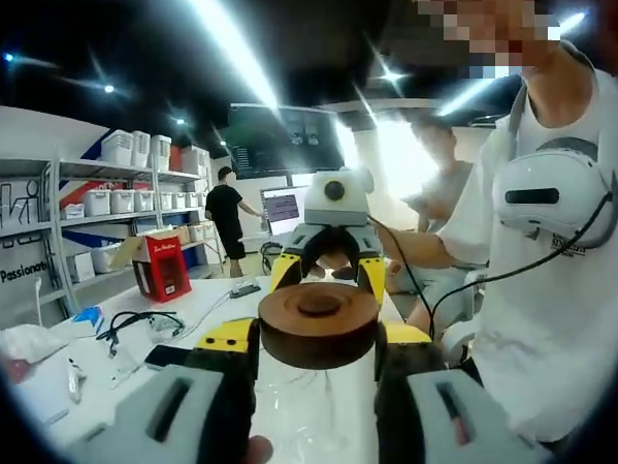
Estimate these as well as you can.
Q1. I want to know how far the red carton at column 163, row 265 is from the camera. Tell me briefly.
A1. Close to 0.69 metres.

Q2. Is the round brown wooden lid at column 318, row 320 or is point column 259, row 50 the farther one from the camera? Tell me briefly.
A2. Point column 259, row 50 is deeper.

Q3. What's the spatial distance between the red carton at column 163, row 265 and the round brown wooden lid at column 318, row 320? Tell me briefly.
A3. Roughly 0.81 metres in a straight line.

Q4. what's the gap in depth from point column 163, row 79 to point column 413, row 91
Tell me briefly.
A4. I'd say 1.24 metres.

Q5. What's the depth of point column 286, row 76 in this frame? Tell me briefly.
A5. Approximately 2.63 metres.

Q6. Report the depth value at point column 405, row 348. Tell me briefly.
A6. About 0.08 metres from the camera.

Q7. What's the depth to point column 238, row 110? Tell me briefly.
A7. 0.81 metres.

